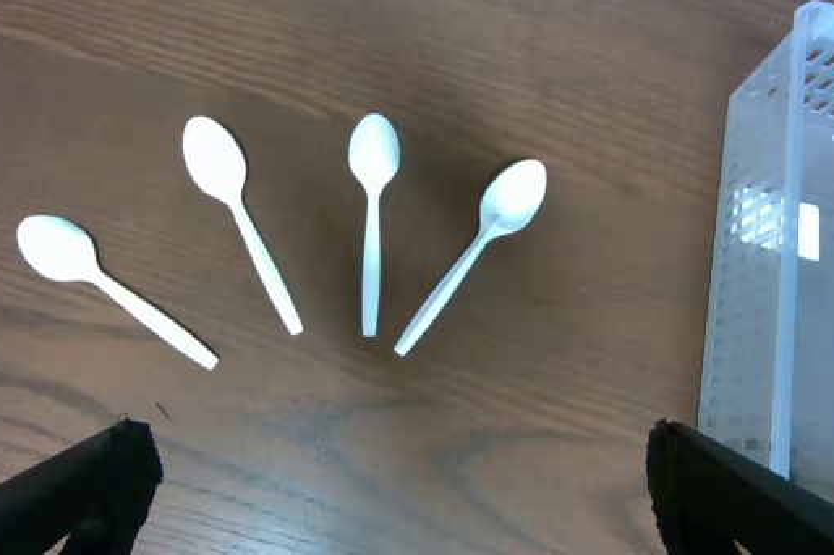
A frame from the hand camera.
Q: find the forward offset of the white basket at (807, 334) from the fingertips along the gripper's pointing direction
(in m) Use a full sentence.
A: The axial distance from the jaws to the white basket at (807, 334) is 0.241m.
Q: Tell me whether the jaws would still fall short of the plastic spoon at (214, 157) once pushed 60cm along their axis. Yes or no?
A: no
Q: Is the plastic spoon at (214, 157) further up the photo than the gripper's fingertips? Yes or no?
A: Yes.
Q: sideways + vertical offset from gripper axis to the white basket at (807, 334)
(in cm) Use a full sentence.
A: It's 29.2cm to the right and 13.5cm down in the gripper's frame.
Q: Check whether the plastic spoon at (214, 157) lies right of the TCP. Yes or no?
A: no
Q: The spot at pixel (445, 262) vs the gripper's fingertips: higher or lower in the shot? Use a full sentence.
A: In the shot, the spot at pixel (445, 262) appears higher than the gripper's fingertips.
